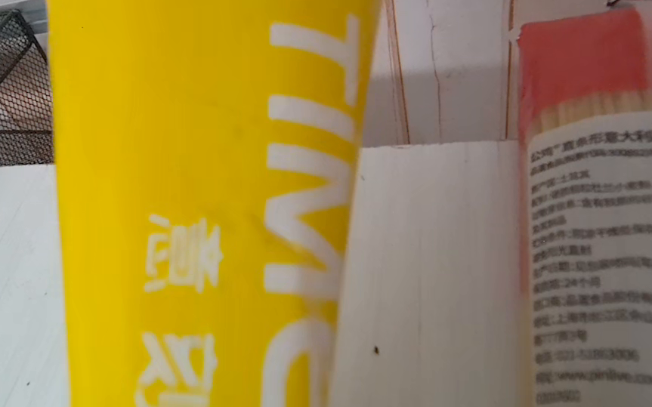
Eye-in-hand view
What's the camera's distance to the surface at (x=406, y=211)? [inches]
I'd estimate 7.7 in.
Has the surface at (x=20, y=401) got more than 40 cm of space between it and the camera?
No.
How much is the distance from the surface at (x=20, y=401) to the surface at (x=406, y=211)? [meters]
Straight line: 0.159 m.
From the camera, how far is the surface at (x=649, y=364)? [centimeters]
Looks like 12.8 cm.
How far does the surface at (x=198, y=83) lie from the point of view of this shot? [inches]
I'd estimate 2.4 in.
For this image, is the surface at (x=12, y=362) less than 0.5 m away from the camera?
Yes.
